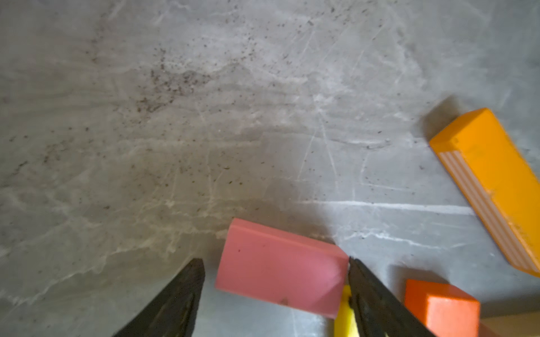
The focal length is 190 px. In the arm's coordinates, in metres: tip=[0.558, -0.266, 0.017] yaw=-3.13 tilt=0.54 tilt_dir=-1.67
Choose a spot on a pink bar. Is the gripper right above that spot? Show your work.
Pink bar: pixel (277, 274)
Spot straight below the gripper: (271, 270)
Gap right in the picture: about 0.002 m
Gap up in the picture: about 0.004 m
Picture right, in the arm's axes = (cos(yaw), sin(yaw)) = (cos(-3.13), sin(-3.13)) = (-1.000, -0.012)
Picture up, in the arm's axes = (-sin(yaw), cos(yaw)) = (0.012, -1.000)
Move = gap right * picture right + gap up * picture up = 0.002 * (-1.000, -0.012) + 0.004 * (0.012, -1.000) = (-0.002, -0.004) m
Goal = tip + move = (0.558, -0.266) + (-0.002, -0.004) = (0.556, -0.270) m
Length of the move = sqrt((-0.002)^2 + (-0.004)^2) = 0.004 m
Lined up (within 0.02 m)? 0.004 < 0.02, so yes
